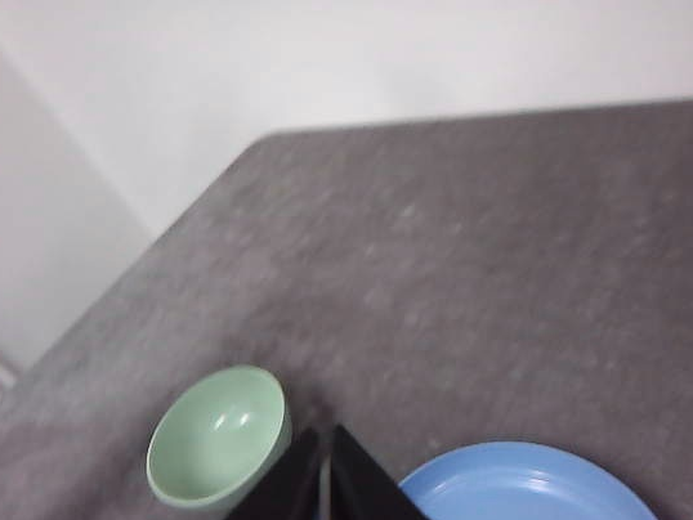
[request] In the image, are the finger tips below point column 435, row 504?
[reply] No.
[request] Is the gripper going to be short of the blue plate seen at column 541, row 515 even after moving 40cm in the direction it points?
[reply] No
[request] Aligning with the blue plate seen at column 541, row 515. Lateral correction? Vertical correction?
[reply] Roughly 14.9cm to the right and 20.3cm down.
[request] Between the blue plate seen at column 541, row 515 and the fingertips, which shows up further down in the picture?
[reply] The blue plate seen at column 541, row 515 is further down in the picture.
